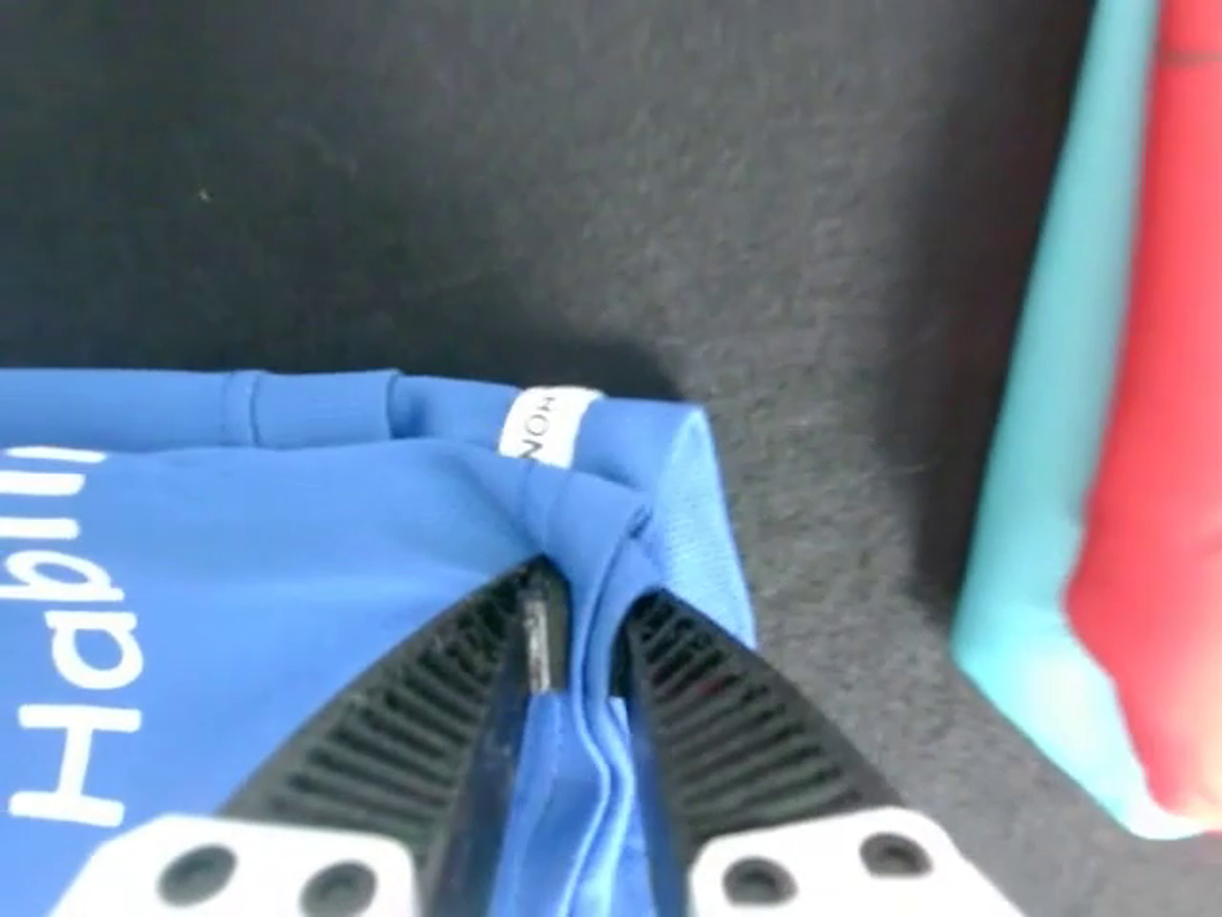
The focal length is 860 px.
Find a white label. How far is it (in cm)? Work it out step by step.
Location: (541, 430)
Opposite edges: (539, 461), (557, 389)
Size in the image = √((557 − 539)² + (461 − 389)²) = 74 px
Real size ≈ 1.2 cm
Distance from the camera = focal length × real size ÷ size in the image = 860 × 1.2 ÷ 74 = 13.9 cm
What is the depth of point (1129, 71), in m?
0.131
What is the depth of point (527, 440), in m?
0.139
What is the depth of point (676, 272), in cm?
15.4
